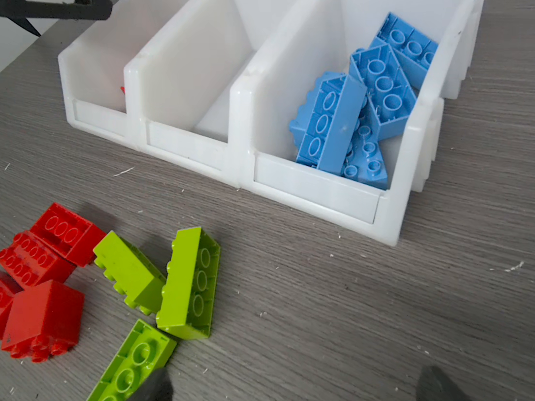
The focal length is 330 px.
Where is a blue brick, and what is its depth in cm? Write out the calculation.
Pixel: (341, 93)
Edges: (317, 167), (347, 75)
Size in the image = √((347 − 317)² + (167 − 75)²) = 97 px
Real size ≈ 6.1 cm
Depth = focal length × real size ÷ size in the image = 330 × 6.1 ÷ 97 = 20.8 cm
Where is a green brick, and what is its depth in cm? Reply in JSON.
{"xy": [144, 352], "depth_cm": 21.8}
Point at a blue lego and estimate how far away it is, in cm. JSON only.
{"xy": [374, 65], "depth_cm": 24.7}
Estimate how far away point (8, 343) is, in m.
0.222
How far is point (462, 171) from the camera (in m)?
0.235
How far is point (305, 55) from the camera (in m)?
0.255
